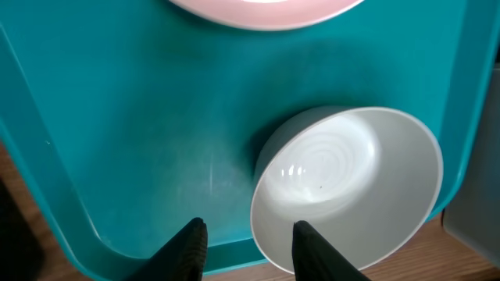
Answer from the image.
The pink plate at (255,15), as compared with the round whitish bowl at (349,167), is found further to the left in the image.
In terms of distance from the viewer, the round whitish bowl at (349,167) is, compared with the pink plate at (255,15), farther.
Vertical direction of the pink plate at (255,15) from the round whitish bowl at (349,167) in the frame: up
